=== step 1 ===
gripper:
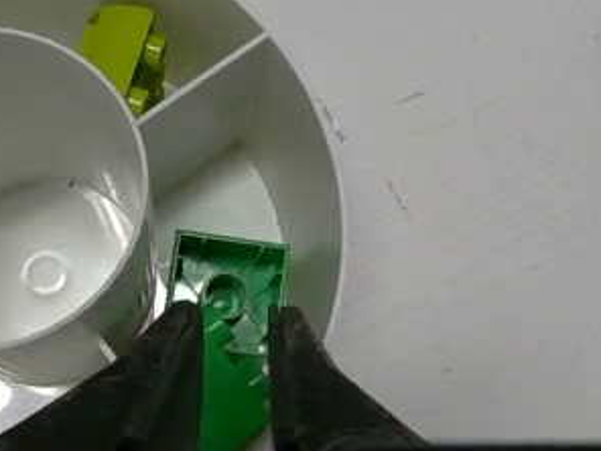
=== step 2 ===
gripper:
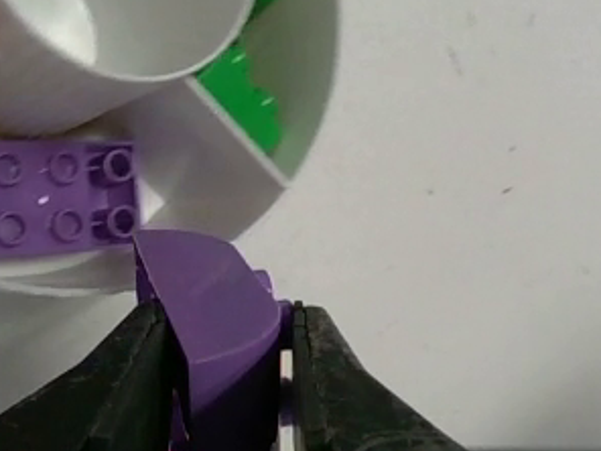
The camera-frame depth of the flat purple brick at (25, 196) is 20.8 centimeters.
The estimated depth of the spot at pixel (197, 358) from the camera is 12.5 centimeters.
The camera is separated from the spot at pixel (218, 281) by 14.5 centimeters.
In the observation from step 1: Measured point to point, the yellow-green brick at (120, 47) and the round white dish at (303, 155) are 5.4 centimeters apart.
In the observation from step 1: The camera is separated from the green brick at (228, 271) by 21.8 centimeters.
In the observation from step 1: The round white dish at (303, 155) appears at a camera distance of 20.8 centimeters.
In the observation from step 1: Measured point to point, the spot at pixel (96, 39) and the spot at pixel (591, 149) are 18.8 centimeters apart.
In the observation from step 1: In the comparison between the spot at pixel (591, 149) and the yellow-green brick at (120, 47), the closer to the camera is the yellow-green brick at (120, 47).
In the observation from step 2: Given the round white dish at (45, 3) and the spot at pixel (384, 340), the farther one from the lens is the spot at pixel (384, 340).
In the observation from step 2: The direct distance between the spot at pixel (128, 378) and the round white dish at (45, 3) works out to 16.0 centimeters.
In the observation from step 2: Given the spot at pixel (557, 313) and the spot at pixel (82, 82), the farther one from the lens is the spot at pixel (557, 313).
